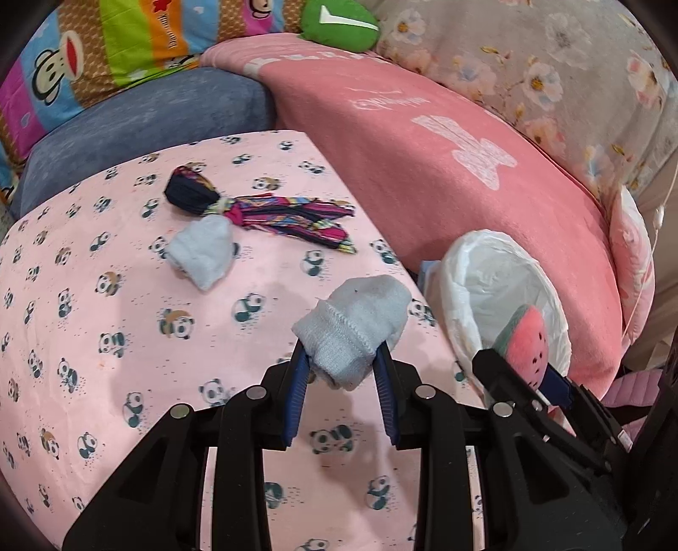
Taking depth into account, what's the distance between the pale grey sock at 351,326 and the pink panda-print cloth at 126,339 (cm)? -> 21.7 cm
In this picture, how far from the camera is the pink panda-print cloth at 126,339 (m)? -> 0.176 m
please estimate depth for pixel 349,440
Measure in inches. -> 7.2 in
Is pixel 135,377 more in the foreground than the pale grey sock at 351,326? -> no
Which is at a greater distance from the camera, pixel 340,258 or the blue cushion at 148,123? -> the blue cushion at 148,123
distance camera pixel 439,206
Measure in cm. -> 41.8 cm
